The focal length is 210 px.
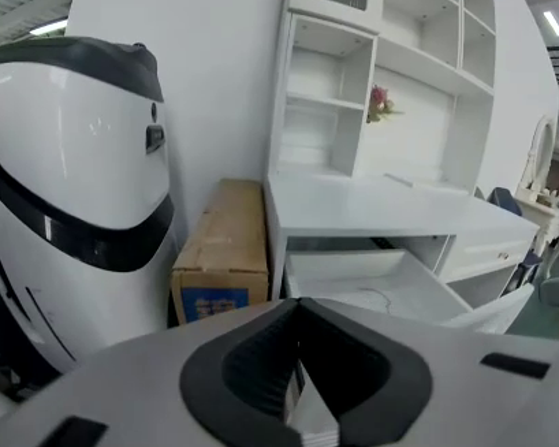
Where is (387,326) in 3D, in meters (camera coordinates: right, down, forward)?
(0.044, 0.044, 0.076)

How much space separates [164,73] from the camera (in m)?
0.635

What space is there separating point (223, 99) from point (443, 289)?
92.3cm

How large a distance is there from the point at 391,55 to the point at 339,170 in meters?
0.503

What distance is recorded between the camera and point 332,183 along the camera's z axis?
587 millimetres

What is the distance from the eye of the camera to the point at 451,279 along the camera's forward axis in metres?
0.434

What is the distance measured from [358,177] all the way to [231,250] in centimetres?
59.5

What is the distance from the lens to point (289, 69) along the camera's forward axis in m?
0.492

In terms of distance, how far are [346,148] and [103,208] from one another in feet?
2.412

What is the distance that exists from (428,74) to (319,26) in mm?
562

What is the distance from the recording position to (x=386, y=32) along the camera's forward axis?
0.621 metres

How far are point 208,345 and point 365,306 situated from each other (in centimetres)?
41.9

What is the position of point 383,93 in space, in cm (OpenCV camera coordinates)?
(36.9, -46.1, 59.6)

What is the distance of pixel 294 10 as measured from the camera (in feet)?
1.327

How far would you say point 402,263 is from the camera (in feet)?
1.620

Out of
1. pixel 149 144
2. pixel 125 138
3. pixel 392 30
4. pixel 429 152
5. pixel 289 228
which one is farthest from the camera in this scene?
pixel 429 152

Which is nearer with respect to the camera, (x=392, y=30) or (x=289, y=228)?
(x=289, y=228)

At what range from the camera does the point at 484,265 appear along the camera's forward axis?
0.448 meters

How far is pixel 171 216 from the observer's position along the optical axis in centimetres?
65.9

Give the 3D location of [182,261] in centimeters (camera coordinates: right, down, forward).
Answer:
(-15.3, 6.2, 31.4)

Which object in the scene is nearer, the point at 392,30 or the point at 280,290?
the point at 280,290

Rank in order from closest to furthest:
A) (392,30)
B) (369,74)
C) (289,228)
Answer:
1. (289,228)
2. (369,74)
3. (392,30)

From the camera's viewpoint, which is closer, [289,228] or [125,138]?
[289,228]
